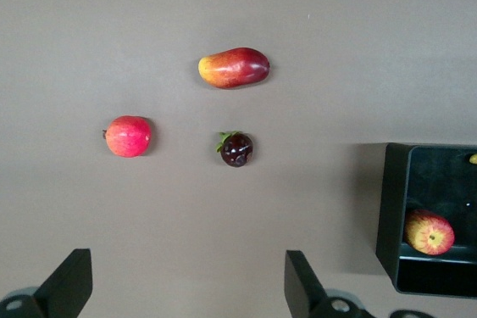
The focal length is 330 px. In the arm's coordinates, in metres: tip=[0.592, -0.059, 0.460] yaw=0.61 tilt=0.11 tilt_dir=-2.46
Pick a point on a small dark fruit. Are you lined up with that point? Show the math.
Small dark fruit: at (235, 147)
Spot straight below the gripper: (228, 155)
Offset right in the image ≈ 0.012 m
Offset up in the image ≈ 0.014 m
Image right, in the arm's axes = (cos(yaw), sin(yaw)) = (cos(0.61), sin(0.61)) = (0.820, 0.573)
Image up, in the arm's axes = (-sin(yaw), cos(yaw)) = (-0.573, 0.820)
Move = offset right × image right + offset up × image up = 0.012 × (0.820, 0.573) + 0.014 × (-0.573, 0.820) = (0.002, 0.018) m
New position = tip + move = (0.592, -0.059) + (0.002, 0.018) = (0.594, -0.041) m
Length of the move = √(0.002² + 0.018²) = 0.018 m
Lined up (within 0.02 m)? 0.018 < 0.02, so yes
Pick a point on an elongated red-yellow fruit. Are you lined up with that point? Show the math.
Elongated red-yellow fruit: at (242, 66)
Spot straight below the gripper: (228, 155)
Offset right in the image ≈ 0.027 m
Offset up in the image ≈ 0.150 m
Image right, in the arm's axes = (cos(yaw), sin(yaw)) = (cos(0.61), sin(0.61)) = (0.820, 0.573)
Image up, in the arm's axes = (-sin(yaw), cos(yaw)) = (-0.573, 0.820)
Move = offset right × image right + offset up × image up = 0.027 × (0.820, 0.573) + 0.150 × (-0.573, 0.820) = (-0.064, 0.138) m
New position = tip + move = (0.592, -0.059) + (-0.064, 0.138) = (0.528, 0.079) m
Length of the move = √((-0.064)² + 0.138²) = 0.152 m
Lined up (within 0.02 m)? 0.152 ≥ 0.02, so no
